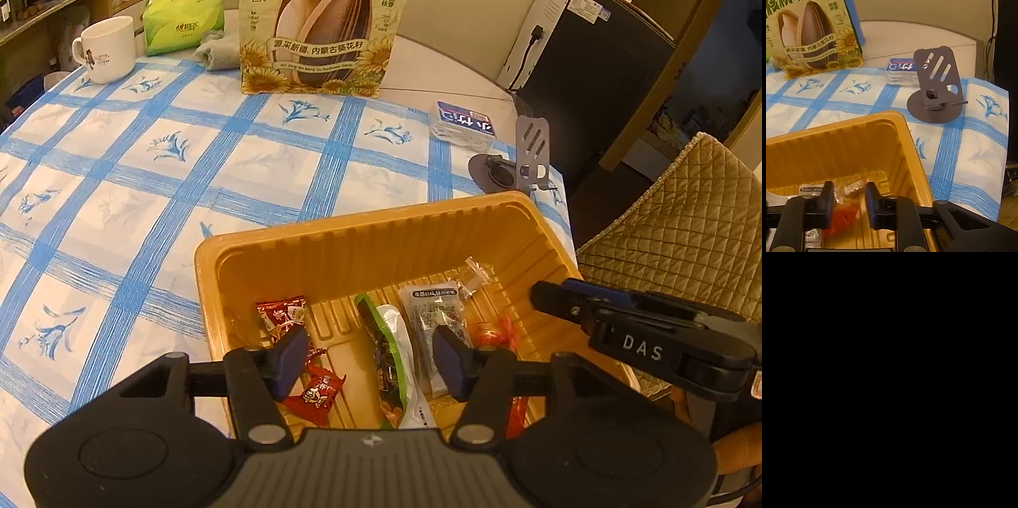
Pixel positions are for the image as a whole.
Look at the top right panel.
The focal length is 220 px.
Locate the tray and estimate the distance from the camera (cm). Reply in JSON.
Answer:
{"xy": [802, 142], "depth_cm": 23.7}

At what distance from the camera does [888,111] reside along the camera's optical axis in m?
0.248

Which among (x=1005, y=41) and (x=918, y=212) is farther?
(x=1005, y=41)

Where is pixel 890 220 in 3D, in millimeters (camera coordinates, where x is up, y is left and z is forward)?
(-41, 0, 91)

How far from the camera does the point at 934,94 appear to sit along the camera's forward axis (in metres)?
0.305

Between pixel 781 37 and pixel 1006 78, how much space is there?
69.3 centimetres

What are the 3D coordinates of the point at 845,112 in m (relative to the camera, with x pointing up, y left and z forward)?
(0.023, 0.077, 0.365)

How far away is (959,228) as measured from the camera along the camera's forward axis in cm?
7.0

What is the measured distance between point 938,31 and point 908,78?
293mm

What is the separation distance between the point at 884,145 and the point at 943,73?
0.439ft

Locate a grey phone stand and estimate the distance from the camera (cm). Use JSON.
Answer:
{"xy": [935, 88], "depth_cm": 30.1}

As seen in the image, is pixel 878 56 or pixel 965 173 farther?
pixel 878 56

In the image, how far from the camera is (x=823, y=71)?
479 mm

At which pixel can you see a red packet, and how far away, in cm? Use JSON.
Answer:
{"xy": [845, 218], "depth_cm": 21.3}

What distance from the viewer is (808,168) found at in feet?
0.837

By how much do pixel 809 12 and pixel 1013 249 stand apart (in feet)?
1.495

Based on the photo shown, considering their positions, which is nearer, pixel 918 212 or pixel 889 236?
pixel 918 212

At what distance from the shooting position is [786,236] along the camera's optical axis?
5.8cm

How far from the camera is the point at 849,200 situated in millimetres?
242

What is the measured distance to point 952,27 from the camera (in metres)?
0.955
